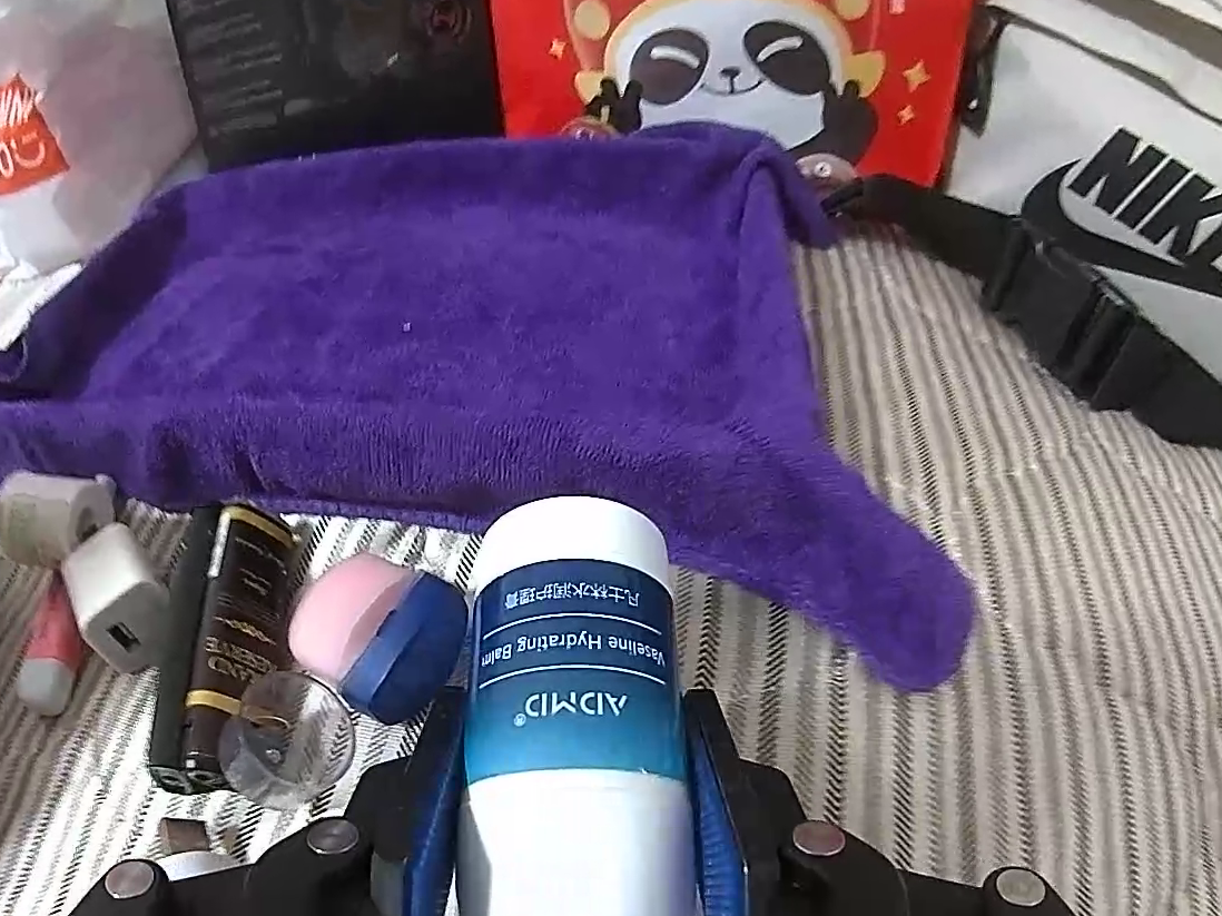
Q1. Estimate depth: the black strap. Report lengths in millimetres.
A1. 198 mm.

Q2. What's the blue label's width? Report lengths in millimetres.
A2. 30 mm.

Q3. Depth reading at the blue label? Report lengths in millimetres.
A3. 97 mm.

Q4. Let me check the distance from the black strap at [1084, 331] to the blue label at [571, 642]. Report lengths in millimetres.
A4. 236 mm.

